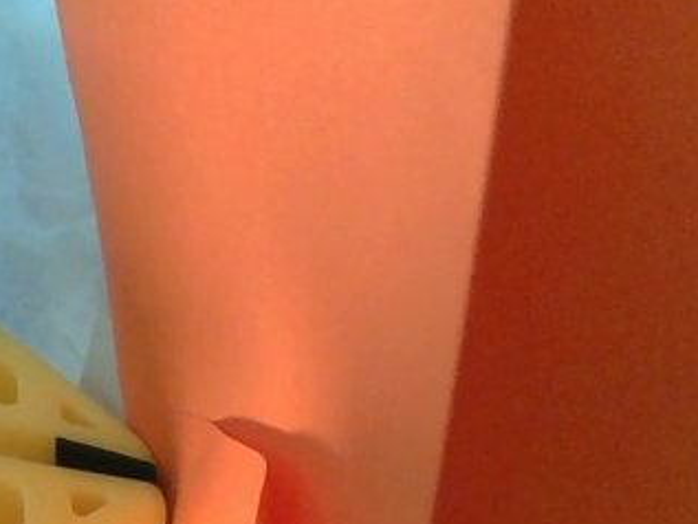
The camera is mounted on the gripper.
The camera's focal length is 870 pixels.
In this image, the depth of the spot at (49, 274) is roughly five inches.
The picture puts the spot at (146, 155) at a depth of five inches.
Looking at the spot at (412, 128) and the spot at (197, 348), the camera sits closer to the spot at (412, 128).
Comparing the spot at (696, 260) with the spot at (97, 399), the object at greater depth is the spot at (97, 399).
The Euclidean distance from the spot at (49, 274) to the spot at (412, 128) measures three inches.
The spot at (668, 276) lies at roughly three inches from the camera.
